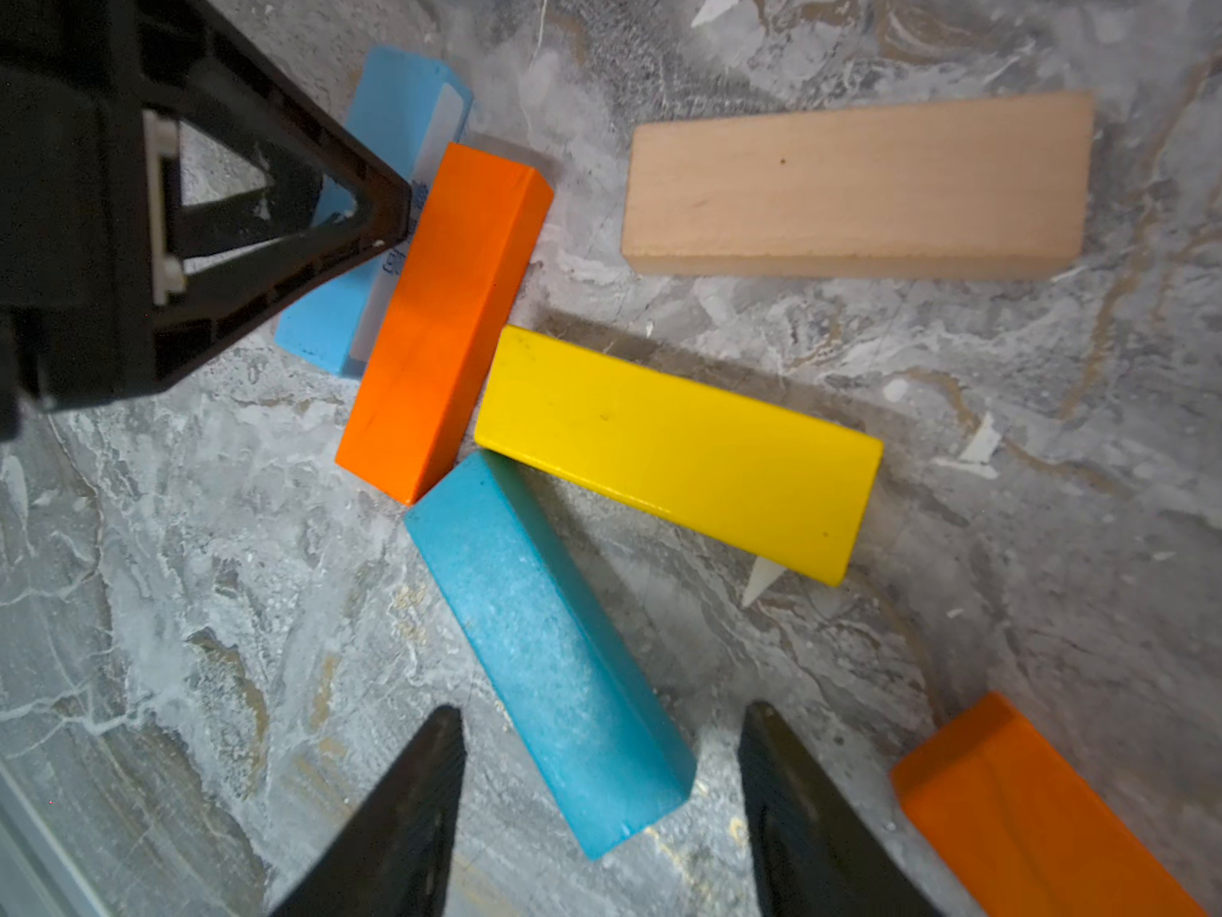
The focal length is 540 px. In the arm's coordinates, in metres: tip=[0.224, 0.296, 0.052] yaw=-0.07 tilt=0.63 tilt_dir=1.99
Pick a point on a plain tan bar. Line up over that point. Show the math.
Plain tan bar: pixel (858, 182)
Going straight down, the gripper lands at: (664, 663)
Offset right in the image ≈ 0.045 m
Offset up in the image ≈ 0.100 m
Image right, in the arm's axes = (cos(yaw), sin(yaw)) = (cos(-0.07), sin(-0.07)) = (0.998, -0.070)
Image up, in the arm's axes = (-sin(yaw), cos(yaw)) = (0.070, 0.998)
Move = offset right · image right + offset up · image up = 0.045 · (0.998, -0.070) + 0.100 · (0.070, 0.998) = (0.052, 0.097) m
New position = tip + move = (0.224, 0.296) + (0.052, 0.097) = (0.276, 0.393) m
Length of the move = √(0.052² + 0.097²) = 0.110 m
Lined up before moving (within 0.02 m)? 0.110 ≥ 0.02, so no
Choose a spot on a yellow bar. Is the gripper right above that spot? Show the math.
Yellow bar: pixel (676, 452)
Going straight down, the gripper lands at: (664, 663)
Offset right in the image ≈ 0.007 m
Offset up in the image ≈ 0.049 m
Image right, in the arm's axes = (cos(yaw), sin(yaw)) = (cos(-0.07), sin(-0.07)) = (0.998, -0.070)
Image up, in the arm's axes = (-sin(yaw), cos(yaw)) = (0.070, 0.998)
Move = offset right · image right + offset up · image up = 0.007 · (0.998, -0.070) + 0.049 · (0.070, 0.998) = (0.010, 0.048) m
New position = tip + move = (0.224, 0.296) + (0.010, 0.048) = (0.234, 0.344) m
Length of the move = √(0.010² + 0.048²) = 0.049 m
Lined up (within 0.02 m)? 0.049 ≥ 0.02, so no
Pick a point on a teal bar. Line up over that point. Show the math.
Teal bar: pixel (543, 638)
Going straight down, the gripper lands at: (664, 663)
Offset right in the image ≈ -0.026 m
Offset up in the image ≈ 0.006 m
Image right, in the arm's axes = (cos(yaw), sin(yaw)) = (cos(-0.07), sin(-0.07)) = (0.998, -0.070)
Image up, in the arm's axes = (-sin(yaw), cos(yaw)) = (0.070, 0.998)
Move = offset right · image right + offset up · image up = -0.026 · (0.998, -0.070) + 0.006 · (0.070, 0.998) = (-0.026, 0.008) m
New position = tip + move = (0.224, 0.296) + (-0.026, 0.008) = (0.198, 0.304) m
Length of the move = √((-0.026)² + 0.008²) = 0.027 m
Lined up before moving (within 0.02 m)? 0.027 ≥ 0.02, so no
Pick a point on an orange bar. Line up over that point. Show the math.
Orange bar: pixel (443, 314)
Going straight down, the gripper lands at: (664, 663)
Offset right in the image ≈ -0.056 m
Offset up in the image ≈ 0.082 m
Image right, in the arm's axes = (cos(yaw), sin(yaw)) = (cos(-0.07), sin(-0.07)) = (0.998, -0.070)
Image up, in the arm's axes = (-sin(yaw), cos(yaw)) = (0.070, 0.998)
Move = offset right · image right + offset up · image up = -0.056 · (0.998, -0.070) + 0.082 · (0.070, 0.998) = (-0.050, 0.086) m
New position = tip + move = (0.224, 0.296) + (-0.050, 0.086) = (0.174, 0.382) m
Length of the move = √((-0.050)² + 0.086²) = 0.099 m
Lined up before moving (within 0.02 m)? 0.099 ≥ 0.02, so no
